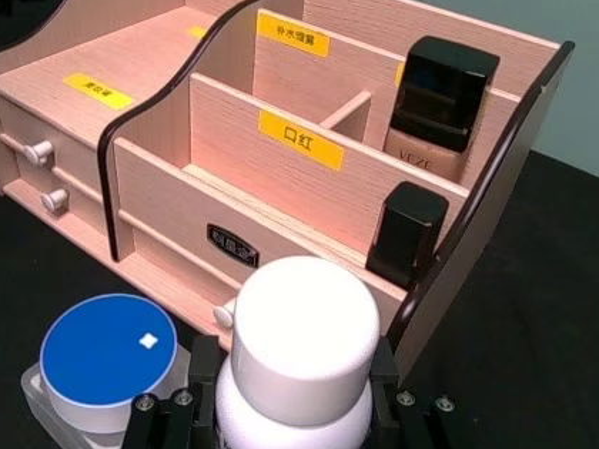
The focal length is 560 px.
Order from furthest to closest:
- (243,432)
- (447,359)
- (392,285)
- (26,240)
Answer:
(26,240), (447,359), (392,285), (243,432)

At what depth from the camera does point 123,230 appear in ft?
1.01

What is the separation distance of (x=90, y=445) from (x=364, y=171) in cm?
16.3

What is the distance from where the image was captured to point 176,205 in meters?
0.27

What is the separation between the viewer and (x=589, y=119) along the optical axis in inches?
17.61

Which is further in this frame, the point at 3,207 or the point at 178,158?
the point at 3,207

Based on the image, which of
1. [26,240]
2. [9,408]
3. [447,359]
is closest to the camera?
[9,408]

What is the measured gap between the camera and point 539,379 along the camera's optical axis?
301mm

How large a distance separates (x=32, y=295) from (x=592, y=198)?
0.39 metres

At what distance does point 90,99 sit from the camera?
308 millimetres

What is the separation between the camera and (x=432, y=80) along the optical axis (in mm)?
249

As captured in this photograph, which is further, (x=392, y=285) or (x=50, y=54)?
(x=50, y=54)

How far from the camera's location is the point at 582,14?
1.349 feet

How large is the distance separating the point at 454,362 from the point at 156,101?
20.7 centimetres

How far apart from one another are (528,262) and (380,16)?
0.18 m

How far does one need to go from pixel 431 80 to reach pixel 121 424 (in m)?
0.19

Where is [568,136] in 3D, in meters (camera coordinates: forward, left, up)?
(0.465, -0.218, 0.073)

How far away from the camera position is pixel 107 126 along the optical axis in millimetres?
269

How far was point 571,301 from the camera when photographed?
13.55 inches

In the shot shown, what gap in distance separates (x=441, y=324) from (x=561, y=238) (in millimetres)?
124

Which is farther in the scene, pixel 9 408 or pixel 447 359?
pixel 447 359

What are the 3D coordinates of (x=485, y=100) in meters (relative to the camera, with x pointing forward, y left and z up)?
(0.260, -0.085, 0.057)

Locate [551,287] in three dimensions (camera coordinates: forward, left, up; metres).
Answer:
(0.352, -0.151, -0.037)
